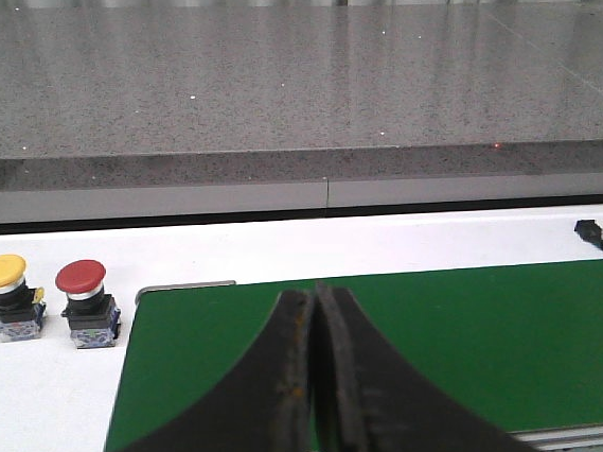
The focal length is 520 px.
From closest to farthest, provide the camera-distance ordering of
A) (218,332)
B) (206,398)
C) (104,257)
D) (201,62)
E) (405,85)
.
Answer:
1. (206,398)
2. (218,332)
3. (104,257)
4. (405,85)
5. (201,62)

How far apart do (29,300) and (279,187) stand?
0.275m

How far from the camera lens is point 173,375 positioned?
365mm

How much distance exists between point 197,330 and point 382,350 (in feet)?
1.065

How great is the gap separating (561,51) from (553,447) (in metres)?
0.700

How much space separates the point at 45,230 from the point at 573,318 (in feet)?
1.811

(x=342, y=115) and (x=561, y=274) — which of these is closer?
(x=561, y=274)

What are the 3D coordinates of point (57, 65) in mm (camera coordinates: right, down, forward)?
(-367, -242, 787)

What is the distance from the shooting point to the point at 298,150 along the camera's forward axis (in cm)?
56.6

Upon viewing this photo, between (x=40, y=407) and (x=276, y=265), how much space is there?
24.4cm

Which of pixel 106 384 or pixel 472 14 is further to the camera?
pixel 472 14

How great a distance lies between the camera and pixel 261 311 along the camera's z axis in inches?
16.13

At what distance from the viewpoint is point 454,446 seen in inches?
2.43

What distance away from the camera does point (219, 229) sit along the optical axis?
60.9 cm

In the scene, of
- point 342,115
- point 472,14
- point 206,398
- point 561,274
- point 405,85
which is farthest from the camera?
point 472,14

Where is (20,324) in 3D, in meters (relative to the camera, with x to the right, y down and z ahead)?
(-0.246, 0.085, 0.468)

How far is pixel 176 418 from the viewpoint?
0.069 meters

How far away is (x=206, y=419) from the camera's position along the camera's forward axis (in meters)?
0.068

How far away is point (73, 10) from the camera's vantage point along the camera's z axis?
106.5cm

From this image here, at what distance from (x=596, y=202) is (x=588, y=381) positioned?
1.204ft

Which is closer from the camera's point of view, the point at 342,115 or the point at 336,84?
the point at 342,115

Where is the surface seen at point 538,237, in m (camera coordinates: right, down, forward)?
(0.270, 0.012, 0.591)

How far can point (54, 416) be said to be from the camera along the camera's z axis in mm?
418
